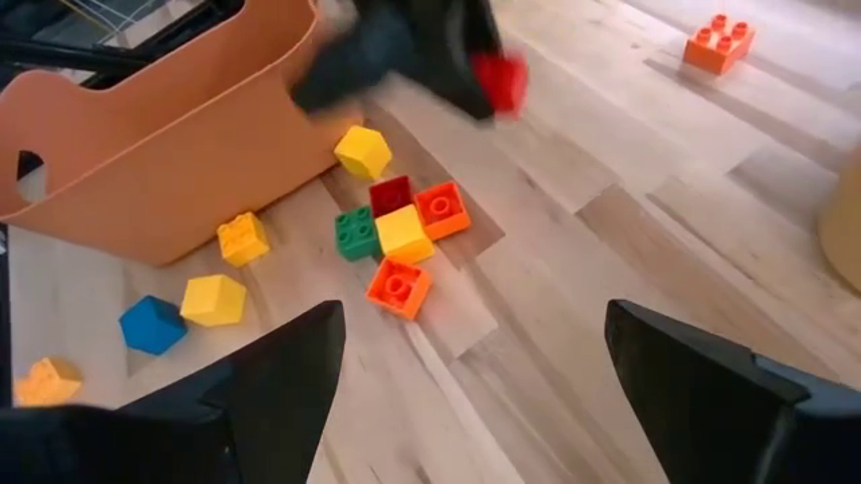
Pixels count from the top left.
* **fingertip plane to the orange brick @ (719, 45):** 24.6 cm
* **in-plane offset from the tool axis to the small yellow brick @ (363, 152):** 7.0 cm left / 0.1 cm up
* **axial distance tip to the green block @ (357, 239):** 20.4 cm
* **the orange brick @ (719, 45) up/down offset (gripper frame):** 8.0 cm up
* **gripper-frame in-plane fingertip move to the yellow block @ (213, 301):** 17.5 cm left / 9.6 cm down
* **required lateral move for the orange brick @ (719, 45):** right
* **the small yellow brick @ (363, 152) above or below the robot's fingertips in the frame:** above
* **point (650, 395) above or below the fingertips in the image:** below
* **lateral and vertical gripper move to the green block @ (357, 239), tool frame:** 7.1 cm left / 5.5 cm down
